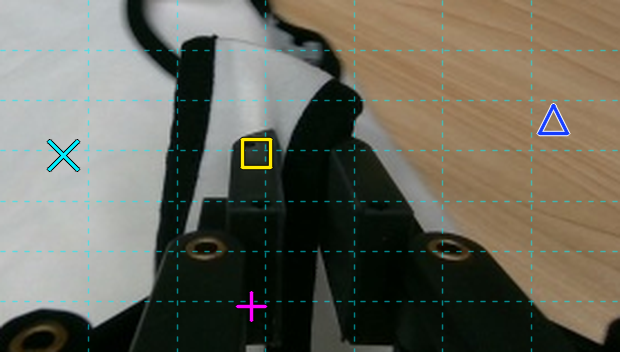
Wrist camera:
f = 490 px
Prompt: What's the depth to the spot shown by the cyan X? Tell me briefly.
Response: Roughly 0.159 metres from the viewpoint.

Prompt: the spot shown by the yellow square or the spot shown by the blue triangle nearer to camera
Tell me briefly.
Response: That's the spot shown by the yellow square.

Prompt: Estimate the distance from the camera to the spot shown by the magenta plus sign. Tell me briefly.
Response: Estimated at 0.076 metres.

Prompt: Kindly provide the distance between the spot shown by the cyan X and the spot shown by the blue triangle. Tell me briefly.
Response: Approximately 0.166 metres.

